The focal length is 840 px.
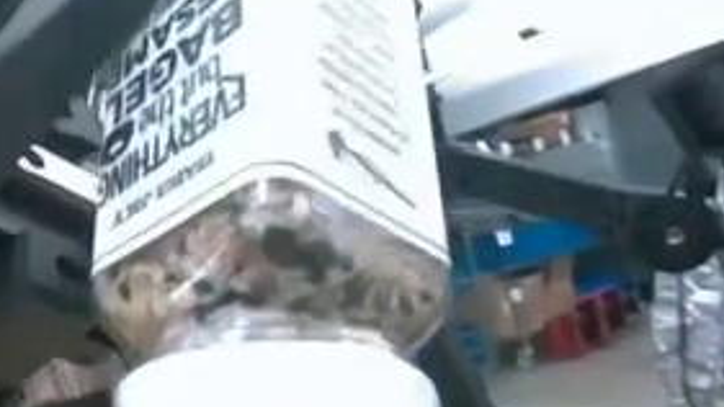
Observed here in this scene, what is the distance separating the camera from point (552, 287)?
13.743ft

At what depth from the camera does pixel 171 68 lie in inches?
5.32

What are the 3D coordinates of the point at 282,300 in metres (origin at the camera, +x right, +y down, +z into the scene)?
(-0.011, 0.013, 0.113)

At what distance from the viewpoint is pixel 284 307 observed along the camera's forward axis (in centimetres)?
11.3

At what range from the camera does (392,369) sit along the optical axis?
0.11 metres

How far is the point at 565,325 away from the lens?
4.17 metres

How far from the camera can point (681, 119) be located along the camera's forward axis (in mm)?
695

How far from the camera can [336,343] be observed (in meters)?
0.11

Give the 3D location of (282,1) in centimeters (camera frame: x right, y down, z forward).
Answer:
(-1.2, -3.0, 12.9)

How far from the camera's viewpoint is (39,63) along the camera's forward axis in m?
0.14

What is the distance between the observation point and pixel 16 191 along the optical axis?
17.7 cm

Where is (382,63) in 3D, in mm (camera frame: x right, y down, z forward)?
(3, -22, 140)
